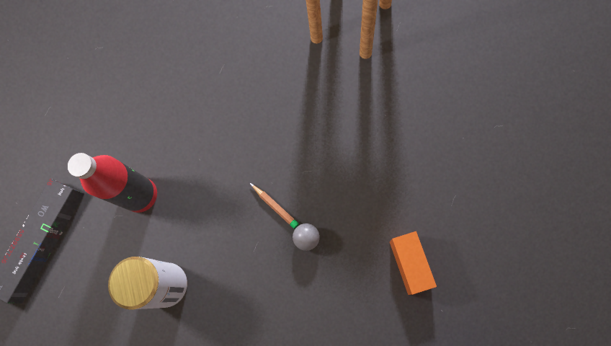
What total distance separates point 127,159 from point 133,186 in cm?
12.0

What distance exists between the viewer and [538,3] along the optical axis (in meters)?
0.782

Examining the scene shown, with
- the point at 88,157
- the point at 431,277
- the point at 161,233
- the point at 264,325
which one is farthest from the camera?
the point at 161,233

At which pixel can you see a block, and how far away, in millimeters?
(412, 263), 650 millimeters

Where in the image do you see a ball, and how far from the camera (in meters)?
[305, 236], 0.673 meters

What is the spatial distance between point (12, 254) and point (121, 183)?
23.4 centimetres

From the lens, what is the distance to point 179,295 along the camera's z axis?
2.238 ft

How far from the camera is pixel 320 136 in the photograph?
2.469 ft

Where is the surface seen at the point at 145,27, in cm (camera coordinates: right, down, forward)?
(-28.4, -25.7, 83.0)

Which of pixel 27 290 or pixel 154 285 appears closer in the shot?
pixel 154 285

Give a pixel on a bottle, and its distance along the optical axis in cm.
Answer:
[113,182], 61.9 cm

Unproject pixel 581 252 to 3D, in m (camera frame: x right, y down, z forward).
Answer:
(0.399, 0.115, 0.676)

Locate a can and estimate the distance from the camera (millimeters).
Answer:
(146, 283), 592 millimeters

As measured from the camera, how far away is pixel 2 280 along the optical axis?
2.287ft

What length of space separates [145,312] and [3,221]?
286 millimetres

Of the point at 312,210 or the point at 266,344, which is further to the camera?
the point at 312,210

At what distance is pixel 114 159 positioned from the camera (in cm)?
63.3

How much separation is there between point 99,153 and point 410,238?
51.8 centimetres

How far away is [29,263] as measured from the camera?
701 mm

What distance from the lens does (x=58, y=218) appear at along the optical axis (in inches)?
28.44

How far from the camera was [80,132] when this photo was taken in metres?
0.788
